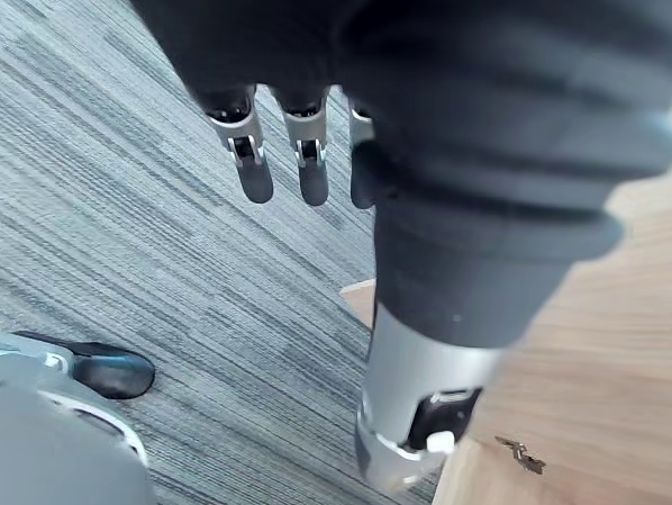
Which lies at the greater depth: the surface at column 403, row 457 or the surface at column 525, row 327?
The surface at column 403, row 457 is further.
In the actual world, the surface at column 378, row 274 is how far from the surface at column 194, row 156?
About 64.6 cm.
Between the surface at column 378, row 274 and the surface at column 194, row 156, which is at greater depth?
The surface at column 194, row 156 is more distant.
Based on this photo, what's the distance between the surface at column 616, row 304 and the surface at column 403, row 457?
Looks like 28.8 cm.
